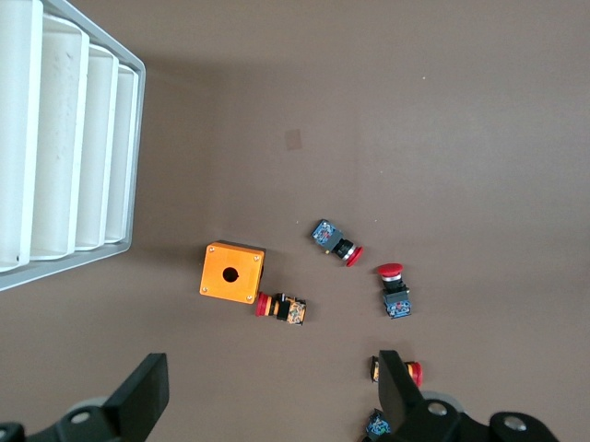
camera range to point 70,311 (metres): 0.574
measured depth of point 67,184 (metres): 0.402
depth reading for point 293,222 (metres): 0.555
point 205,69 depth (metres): 0.537
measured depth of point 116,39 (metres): 0.535
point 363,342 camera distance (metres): 0.569
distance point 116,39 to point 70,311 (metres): 0.434
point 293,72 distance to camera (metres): 0.535
